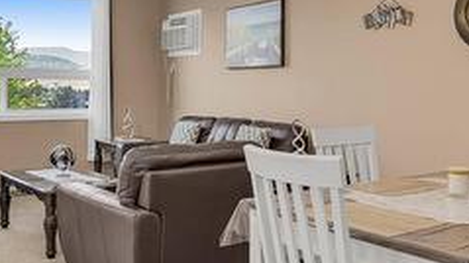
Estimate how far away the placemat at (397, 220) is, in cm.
180.7
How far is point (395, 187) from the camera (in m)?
2.35
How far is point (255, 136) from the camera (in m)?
4.67
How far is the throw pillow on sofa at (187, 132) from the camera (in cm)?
564.5
